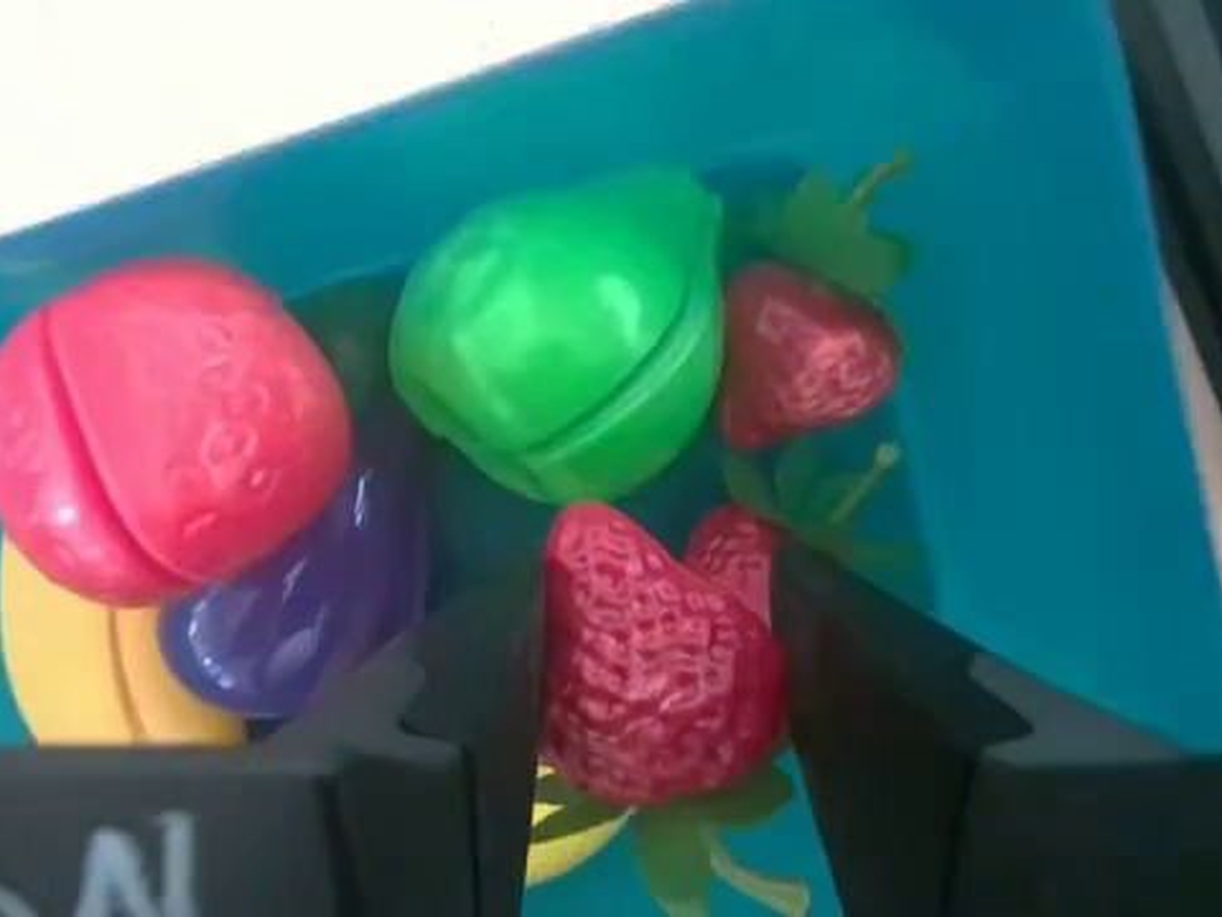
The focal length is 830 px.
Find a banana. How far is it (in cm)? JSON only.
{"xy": [100, 696], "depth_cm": 13.4}
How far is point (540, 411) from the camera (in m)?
0.12
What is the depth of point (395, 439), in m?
0.14
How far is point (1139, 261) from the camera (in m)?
0.10
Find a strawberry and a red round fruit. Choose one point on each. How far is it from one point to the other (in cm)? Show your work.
Strawberry: pixel (665, 678), depth ~ 9.2 cm
Red round fruit: pixel (164, 436), depth ~ 9.2 cm
Difference across the image ~ 6.2 cm
Depth difference = 9.2 - 9.2 = 0.0 cm
Straight-line distance = sqrt(difference across the image**2 + depth difference**2) = sqrt(6.2**2 + 0.0**2) = 6.2 cm
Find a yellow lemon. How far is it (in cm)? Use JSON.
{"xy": [558, 854], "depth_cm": 13.2}
